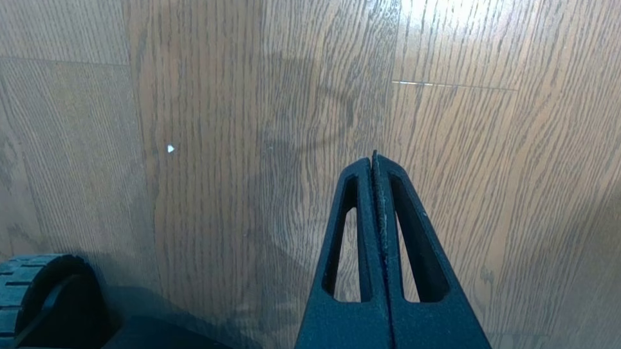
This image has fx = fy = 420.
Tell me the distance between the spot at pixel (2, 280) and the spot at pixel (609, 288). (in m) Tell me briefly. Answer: It comes to 0.667 m.
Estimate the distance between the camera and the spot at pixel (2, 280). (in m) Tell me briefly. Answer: It's roughly 0.416 m from the lens.
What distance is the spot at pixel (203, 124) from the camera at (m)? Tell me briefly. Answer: Its depth is about 0.436 m.
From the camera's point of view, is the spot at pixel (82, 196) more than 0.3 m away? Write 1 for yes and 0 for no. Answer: 1
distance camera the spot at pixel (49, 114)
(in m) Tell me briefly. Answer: Around 0.442 m.
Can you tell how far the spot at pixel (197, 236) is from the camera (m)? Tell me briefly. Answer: Approximately 0.489 m.
